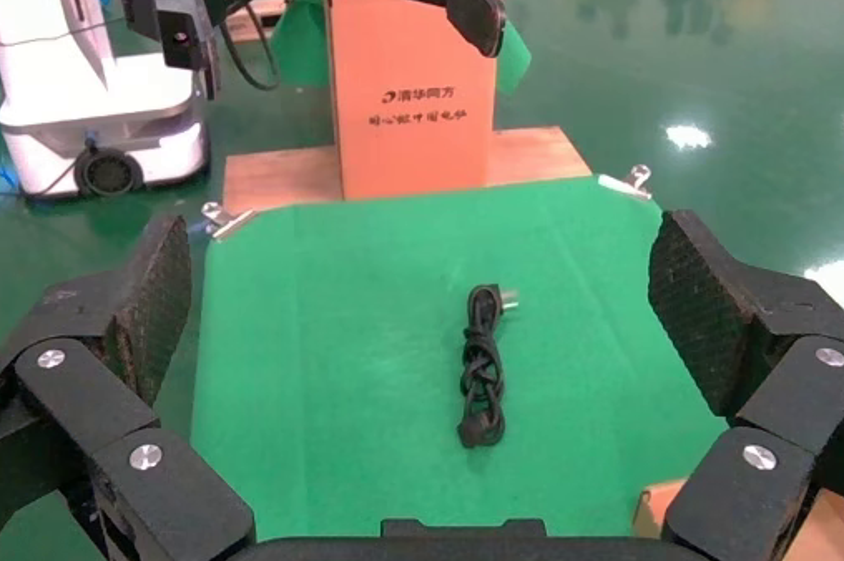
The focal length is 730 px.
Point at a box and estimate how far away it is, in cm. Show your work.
Location: (411, 75)
Opposite edges: (334, 95), (493, 85)
Apparent size = √((493 − 334)² + (95 − 85)²) = 159 px
Actual size ≈ 34.7 cm
Depth = focal length × actual size / apparent size = 730 × 34.7 / 159 = 159.3 cm
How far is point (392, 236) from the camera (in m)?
0.852
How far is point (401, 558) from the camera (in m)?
0.067
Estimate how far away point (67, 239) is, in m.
1.870
